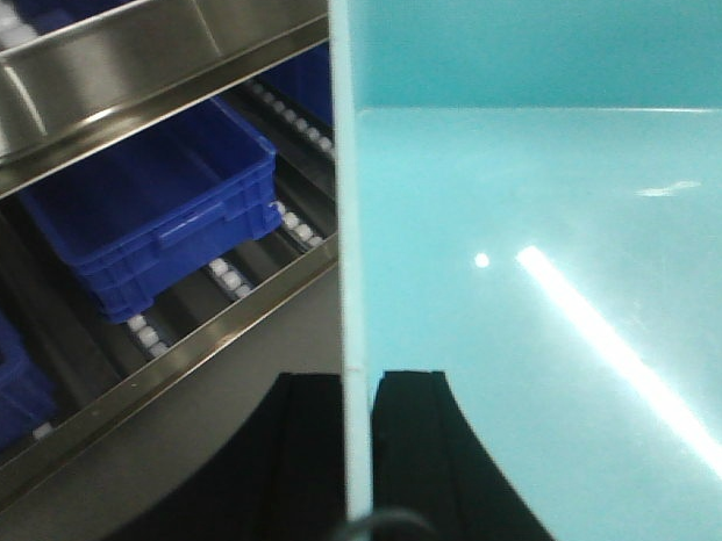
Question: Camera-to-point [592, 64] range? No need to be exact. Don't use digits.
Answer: nine inches

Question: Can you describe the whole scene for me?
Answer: On the left, deep-blue plastic bins rest on rows of small pale rollers between shiny metal rails, above a grey floor. A glossy light-blue object with a pale raised edge takes up the right side and reflects a bright streak of light. Dark shapes, perhaps parts of the gripper, show at the bottom.

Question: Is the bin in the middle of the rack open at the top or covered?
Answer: It is open at the top.

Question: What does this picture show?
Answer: A large, shiny light-blue surface fills the right side of the view, with blue plastic bins on a metal roller rack to the left.

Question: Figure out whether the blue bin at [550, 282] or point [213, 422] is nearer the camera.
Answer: the blue bin at [550, 282]

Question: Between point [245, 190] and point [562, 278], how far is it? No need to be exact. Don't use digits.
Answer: twenty-nine inches

